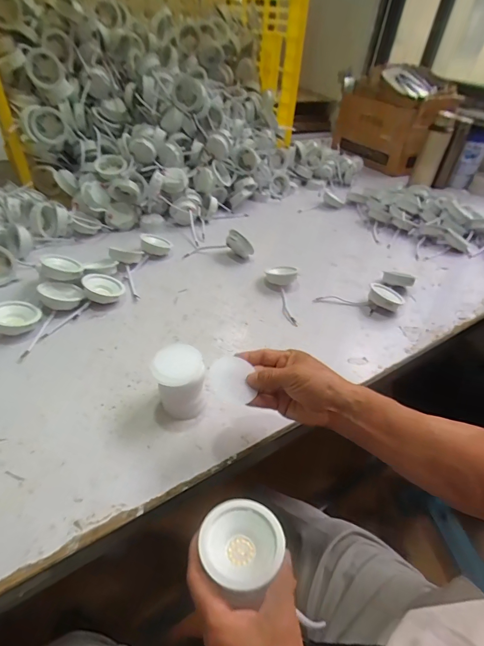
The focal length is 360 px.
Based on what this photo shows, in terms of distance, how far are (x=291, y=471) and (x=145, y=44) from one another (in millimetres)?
1349

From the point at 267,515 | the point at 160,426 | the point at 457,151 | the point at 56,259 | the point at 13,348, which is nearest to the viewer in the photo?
the point at 267,515

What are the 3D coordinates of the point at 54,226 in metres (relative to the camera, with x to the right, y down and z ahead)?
(-0.418, -0.214, 0.794)

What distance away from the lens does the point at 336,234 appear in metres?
0.946

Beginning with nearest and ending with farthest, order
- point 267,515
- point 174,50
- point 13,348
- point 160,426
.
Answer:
1. point 267,515
2. point 160,426
3. point 13,348
4. point 174,50

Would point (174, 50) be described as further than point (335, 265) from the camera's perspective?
Yes

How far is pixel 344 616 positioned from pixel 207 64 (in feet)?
4.414

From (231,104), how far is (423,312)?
826mm

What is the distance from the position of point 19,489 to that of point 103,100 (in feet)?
3.021

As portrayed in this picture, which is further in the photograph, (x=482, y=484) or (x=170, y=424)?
(x=170, y=424)

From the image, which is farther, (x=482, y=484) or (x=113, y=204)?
(x=113, y=204)

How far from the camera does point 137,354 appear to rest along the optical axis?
55.3 centimetres

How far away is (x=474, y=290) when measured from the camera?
789mm

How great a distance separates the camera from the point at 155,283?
0.699 meters

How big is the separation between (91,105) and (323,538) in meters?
1.099

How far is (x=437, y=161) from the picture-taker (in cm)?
127.9

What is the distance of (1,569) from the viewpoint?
32.8 centimetres

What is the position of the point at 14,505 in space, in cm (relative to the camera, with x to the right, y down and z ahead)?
(-23.8, 19.1, 37.1)

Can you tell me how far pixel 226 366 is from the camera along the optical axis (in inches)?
15.91

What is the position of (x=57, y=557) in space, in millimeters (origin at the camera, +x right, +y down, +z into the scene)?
(-177, 224, 340)

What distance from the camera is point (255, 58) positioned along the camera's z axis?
116.8cm

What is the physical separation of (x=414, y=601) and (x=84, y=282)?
2.119ft

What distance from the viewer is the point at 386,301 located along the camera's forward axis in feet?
2.171
